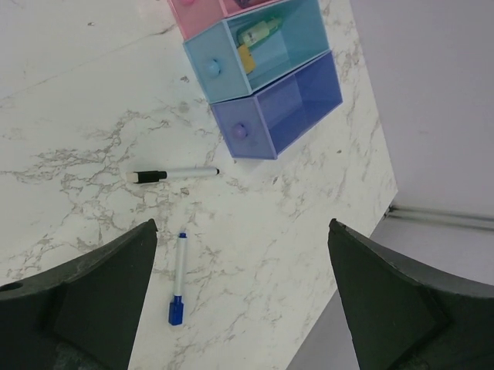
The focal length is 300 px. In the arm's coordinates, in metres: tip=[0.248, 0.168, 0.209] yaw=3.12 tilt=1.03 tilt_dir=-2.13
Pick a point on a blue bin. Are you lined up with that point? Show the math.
Blue bin: pixel (261, 123)
Spot straight below the gripper: (113, 201)
Offset right in the image ≈ 0.128 m
Offset up in the image ≈ 0.080 m
Image right, in the arm's axes = (cos(yaw), sin(yaw)) = (cos(3.12), sin(3.12)) = (-1.000, 0.022)
Image up, in the arm's axes = (-sin(yaw), cos(yaw)) = (-0.022, -1.000)
Move = offset right · image right + offset up · image up = 0.128 · (-1.000, 0.022) + 0.080 · (-0.022, -1.000) = (-0.130, -0.077) m
New position = tip + move = (0.248, 0.168) + (-0.130, -0.077) = (0.118, 0.091) m
Length of the move = √((-0.130)² + (-0.077)²) = 0.151 m
Lined up (within 0.02 m)? 0.151 ≥ 0.02, so no
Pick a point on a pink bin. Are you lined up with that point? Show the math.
Pink bin: pixel (196, 15)
Spot straight below the gripper: (113, 201)
Offset right in the image ≈ 0.073 m
Offset up in the image ≈ 0.190 m
Image right, in the arm's axes = (cos(yaw), sin(yaw)) = (cos(3.12), sin(3.12)) = (-1.000, 0.022)
Image up, in the arm's axes = (-sin(yaw), cos(yaw)) = (-0.022, -1.000)
Move = offset right · image right + offset up · image up = 0.073 · (-1.000, 0.022) + 0.190 · (-0.022, -1.000) = (-0.077, -0.188) m
New position = tip + move = (0.248, 0.168) + (-0.077, -0.188) = (0.171, -0.020) m
Length of the move = √((-0.077)² + (-0.188)²) = 0.203 m
Lined up (within 0.02 m)? 0.203 ≥ 0.02, so no
